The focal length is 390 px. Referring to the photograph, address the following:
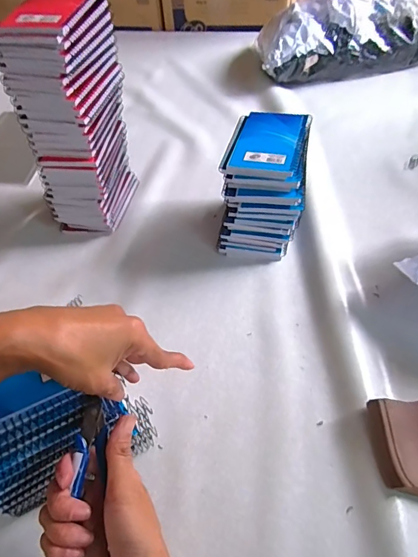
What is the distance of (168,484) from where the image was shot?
1.265ft

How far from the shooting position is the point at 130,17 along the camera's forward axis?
121.9cm

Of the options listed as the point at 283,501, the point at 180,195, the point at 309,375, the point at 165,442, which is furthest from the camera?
the point at 180,195

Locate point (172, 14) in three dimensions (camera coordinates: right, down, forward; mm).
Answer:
(-106, -741, 1195)

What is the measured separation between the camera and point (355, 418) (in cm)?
41.7

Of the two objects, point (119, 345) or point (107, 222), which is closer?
point (119, 345)

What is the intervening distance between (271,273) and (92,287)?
26.4 cm

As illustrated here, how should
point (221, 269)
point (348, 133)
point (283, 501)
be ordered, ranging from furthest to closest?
point (348, 133)
point (221, 269)
point (283, 501)

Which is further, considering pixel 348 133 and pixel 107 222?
pixel 348 133

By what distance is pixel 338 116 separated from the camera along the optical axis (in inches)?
33.46

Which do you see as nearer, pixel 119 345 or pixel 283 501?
pixel 119 345

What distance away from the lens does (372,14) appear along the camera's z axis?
927mm

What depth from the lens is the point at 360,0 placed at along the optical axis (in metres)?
0.918

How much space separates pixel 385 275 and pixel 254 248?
185 mm

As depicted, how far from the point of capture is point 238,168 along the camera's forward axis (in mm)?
513

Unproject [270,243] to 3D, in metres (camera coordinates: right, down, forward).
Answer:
(0.087, -0.048, 0.579)

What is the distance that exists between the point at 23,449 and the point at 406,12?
3.614 feet

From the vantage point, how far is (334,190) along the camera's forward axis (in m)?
0.697

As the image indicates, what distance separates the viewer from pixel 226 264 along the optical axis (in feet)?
1.954

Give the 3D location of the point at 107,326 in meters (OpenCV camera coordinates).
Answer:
(-0.071, 0.033, 0.268)

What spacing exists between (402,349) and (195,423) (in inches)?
10.43

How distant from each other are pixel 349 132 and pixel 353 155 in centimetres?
7.7

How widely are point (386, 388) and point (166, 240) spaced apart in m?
0.373
